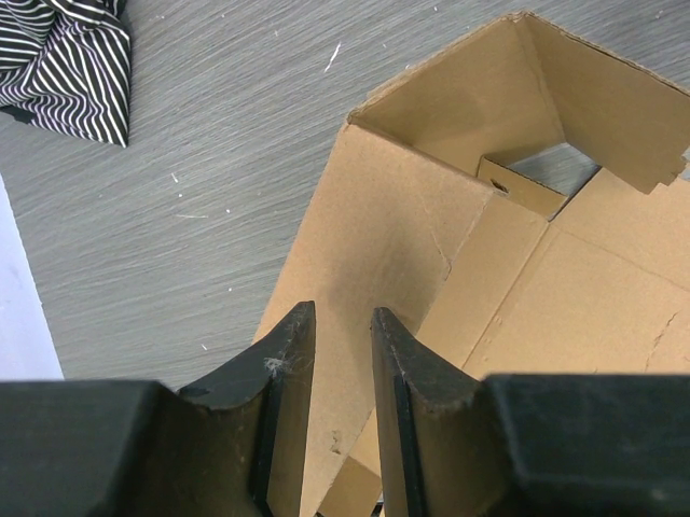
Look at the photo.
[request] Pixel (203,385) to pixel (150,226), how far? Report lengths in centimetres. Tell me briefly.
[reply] In the real scene, pixel (203,385) and pixel (150,226) are separated by 38.4 centimetres, point to point.
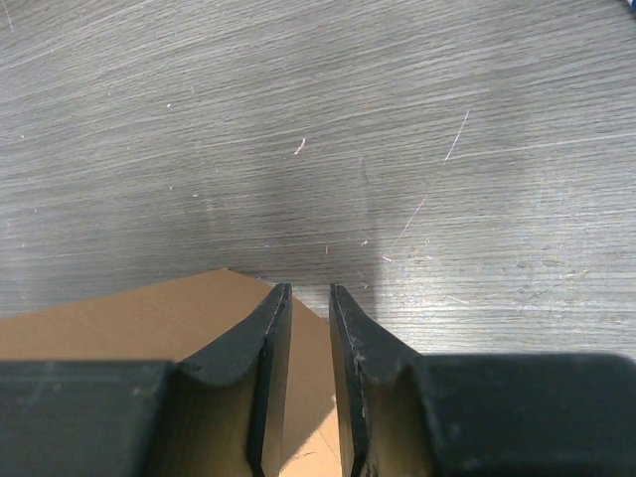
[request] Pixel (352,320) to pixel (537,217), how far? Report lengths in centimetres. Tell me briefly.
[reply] In the real scene, pixel (352,320) and pixel (537,217) are separated by 15.6 centimetres, point to point.
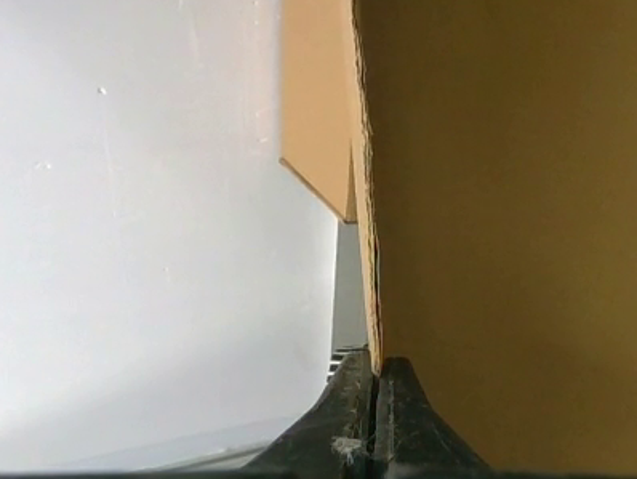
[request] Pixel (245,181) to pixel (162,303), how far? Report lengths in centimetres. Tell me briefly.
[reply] In the real scene, pixel (245,181) and pixel (162,303) are separated by 16.9 centimetres, point to point.
